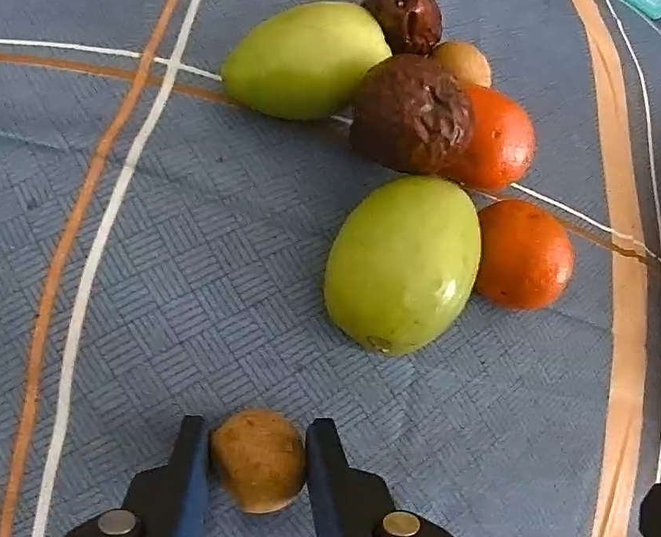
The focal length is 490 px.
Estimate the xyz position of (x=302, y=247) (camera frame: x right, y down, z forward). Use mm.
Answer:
(-8, -6, 144)

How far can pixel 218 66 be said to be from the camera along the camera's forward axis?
15.5 centimetres

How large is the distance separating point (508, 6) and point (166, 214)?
20.1 centimetres

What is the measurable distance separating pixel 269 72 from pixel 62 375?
103 millimetres

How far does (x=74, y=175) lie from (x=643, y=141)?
0.27m

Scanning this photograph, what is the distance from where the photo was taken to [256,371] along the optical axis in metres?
0.13

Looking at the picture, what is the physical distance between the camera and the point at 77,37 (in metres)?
0.14

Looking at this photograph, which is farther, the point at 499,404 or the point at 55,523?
the point at 499,404

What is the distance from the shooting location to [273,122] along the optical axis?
0.15 meters

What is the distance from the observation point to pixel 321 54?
0.438 feet

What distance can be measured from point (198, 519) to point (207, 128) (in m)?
0.11

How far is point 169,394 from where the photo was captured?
0.12 metres

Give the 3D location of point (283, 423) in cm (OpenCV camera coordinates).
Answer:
(-1.1, 3.8, 11.7)

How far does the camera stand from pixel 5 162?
12.3 centimetres

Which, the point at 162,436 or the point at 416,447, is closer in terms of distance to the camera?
the point at 162,436

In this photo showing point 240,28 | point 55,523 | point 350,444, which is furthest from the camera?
point 240,28

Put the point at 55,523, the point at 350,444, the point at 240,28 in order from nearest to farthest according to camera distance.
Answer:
the point at 55,523
the point at 350,444
the point at 240,28

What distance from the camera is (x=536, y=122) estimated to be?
7.68 inches

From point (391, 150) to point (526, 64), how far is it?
128 mm

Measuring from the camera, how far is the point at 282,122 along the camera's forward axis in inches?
6.10

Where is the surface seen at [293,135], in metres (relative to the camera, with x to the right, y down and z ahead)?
(-0.011, -0.044, 0.155)

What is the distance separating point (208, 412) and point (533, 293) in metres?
0.10
